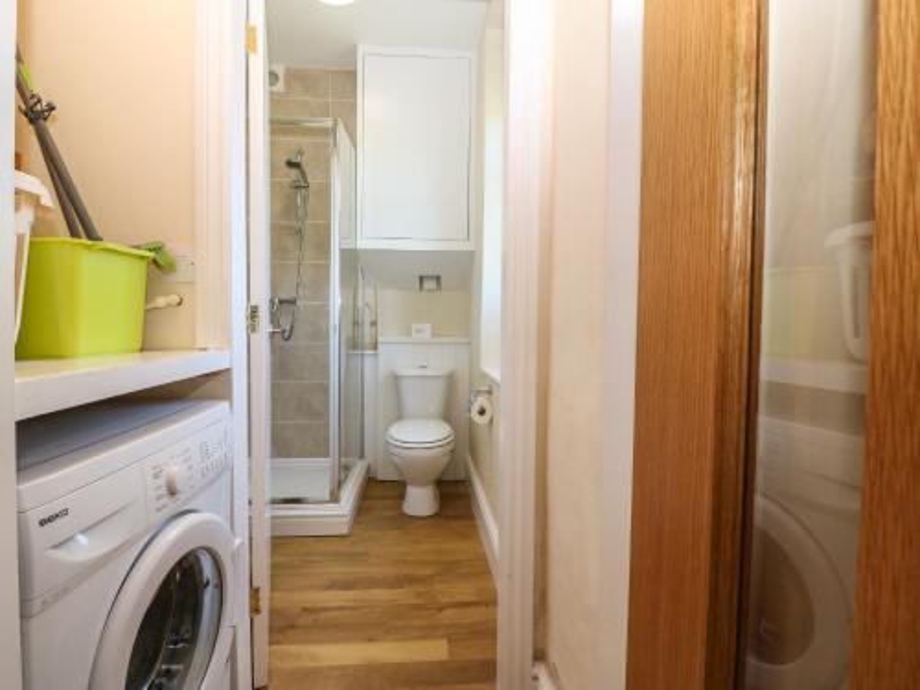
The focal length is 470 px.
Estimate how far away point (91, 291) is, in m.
0.87
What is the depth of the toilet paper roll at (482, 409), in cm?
202.3
